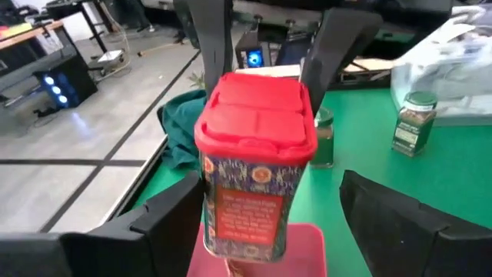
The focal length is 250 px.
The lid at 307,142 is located 2.7 centimetres from the end effector's fingertips.
